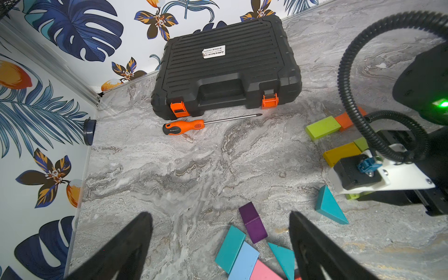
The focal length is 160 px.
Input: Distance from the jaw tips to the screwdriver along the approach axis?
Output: 30.3 cm.
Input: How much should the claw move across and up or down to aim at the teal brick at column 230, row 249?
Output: Right 1.6 cm / down 20.1 cm.
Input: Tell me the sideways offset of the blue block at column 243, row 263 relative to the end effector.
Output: Right 3.8 cm.
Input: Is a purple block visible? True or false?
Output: True.
